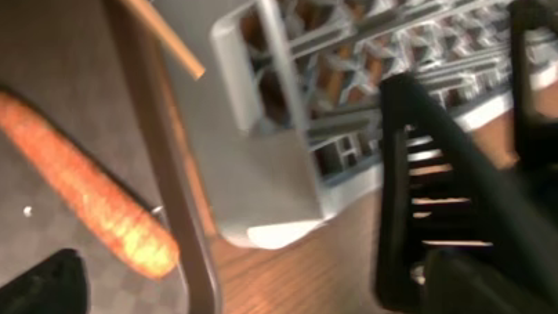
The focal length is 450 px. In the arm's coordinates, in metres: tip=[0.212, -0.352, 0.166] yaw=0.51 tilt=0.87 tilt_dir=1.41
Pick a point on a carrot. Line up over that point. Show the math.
Carrot: at (112, 215)
Spot straight below the gripper: (54, 226)
Gap right in the picture ≈ 0.022 m
Gap up in the picture ≈ 0.007 m
Picture right, in the arm's axes = (cos(yaw), sin(yaw)) = (cos(0.51), sin(0.51)) = (0.873, 0.488)
Picture up, in the arm's axes = (-sin(yaw), cos(yaw)) = (-0.488, 0.873)
Move = gap right · picture right + gap up · picture up = 0.022 · (0.873, 0.488) + 0.007 · (-0.488, 0.873) = (0.016, 0.017) m
Target = tip + move = (0.212, -0.352) + (0.016, 0.017) = (0.228, -0.335) m
Distance to move = √(0.016² + 0.017²) = 0.023 m
Already lined up (within 0.02 m)? 0.023 ≥ 0.02, so no
